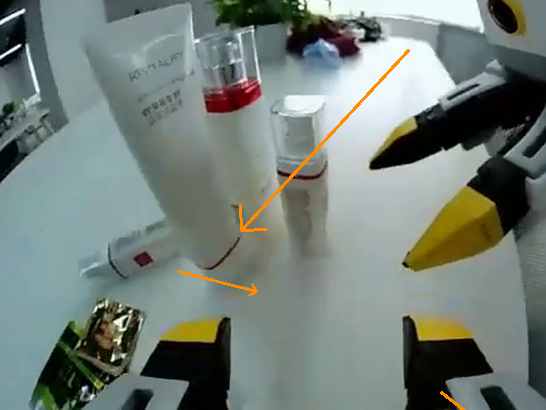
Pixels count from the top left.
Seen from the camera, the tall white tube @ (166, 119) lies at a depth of 11.3 centimeters.
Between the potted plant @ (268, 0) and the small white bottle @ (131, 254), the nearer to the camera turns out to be the small white bottle.
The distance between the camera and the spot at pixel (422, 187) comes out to 25.4 centimeters.
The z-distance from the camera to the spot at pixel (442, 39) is 94.3 centimeters.
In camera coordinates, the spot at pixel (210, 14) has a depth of 200.2 centimeters.
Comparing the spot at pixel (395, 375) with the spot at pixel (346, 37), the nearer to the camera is the spot at pixel (395, 375).
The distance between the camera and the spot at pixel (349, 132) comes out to 35.8 centimeters.
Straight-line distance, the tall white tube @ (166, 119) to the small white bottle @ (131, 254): 14.2 centimeters.
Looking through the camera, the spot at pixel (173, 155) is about 12.2 centimeters away.
